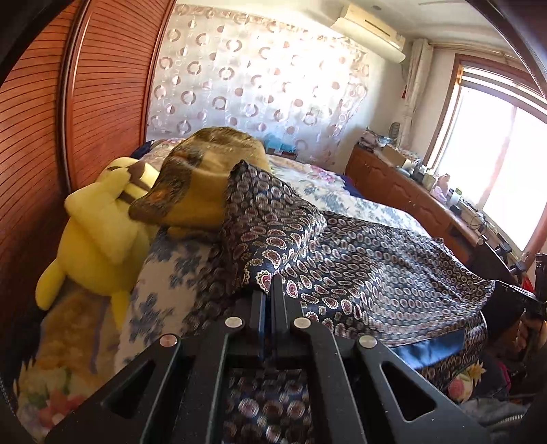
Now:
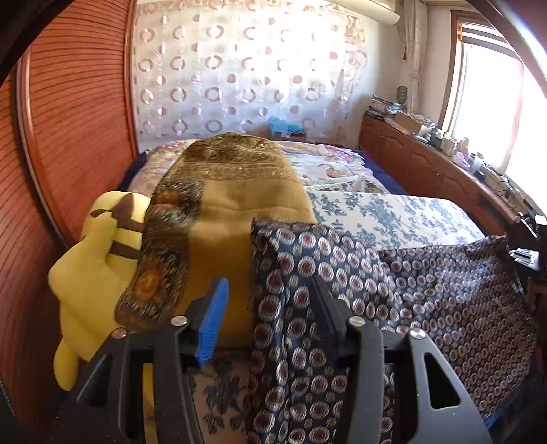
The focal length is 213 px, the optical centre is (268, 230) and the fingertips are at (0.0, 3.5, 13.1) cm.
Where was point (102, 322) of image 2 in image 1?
[105, 236]
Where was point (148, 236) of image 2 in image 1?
[165, 171]
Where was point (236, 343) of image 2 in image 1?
[209, 226]
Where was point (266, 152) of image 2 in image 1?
[250, 143]
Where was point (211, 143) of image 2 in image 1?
[214, 131]
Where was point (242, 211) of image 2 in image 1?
[226, 170]
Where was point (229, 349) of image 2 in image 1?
[202, 229]
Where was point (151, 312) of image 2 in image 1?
[157, 204]
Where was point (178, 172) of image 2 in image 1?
[189, 144]
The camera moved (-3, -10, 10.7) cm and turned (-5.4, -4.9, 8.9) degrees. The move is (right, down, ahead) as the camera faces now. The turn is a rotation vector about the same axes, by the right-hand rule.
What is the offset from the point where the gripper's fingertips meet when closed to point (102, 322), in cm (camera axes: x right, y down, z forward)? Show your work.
Match in image 1: (105, 236)
Lens distortion: too large to triangulate
Depth ≈ 20.4 cm
Right of the camera ≈ -23.0 cm
Down from the camera ≈ 12.7 cm
Offset = (right, down, depth) − fingertips = (-23.0, 12.7, 20.4) − (0.0, 3.5, 13.1) = (-23.0, 9.2, 7.3) cm
Is that point where the fingertips would close? no
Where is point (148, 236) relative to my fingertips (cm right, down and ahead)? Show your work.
Match in image 1: (165, 171)
Lens distortion: too large to triangulate
Depth ≈ 18.7 cm
Right of the camera ≈ -11.9 cm
Down from the camera ≈ 0.6 cm
Offset = (right, down, depth) − fingertips = (-11.9, 0.6, 18.7) − (0.0, 3.5, 13.1) = (-11.9, -2.9, 5.6) cm
Is that point where the fingertips would close? no
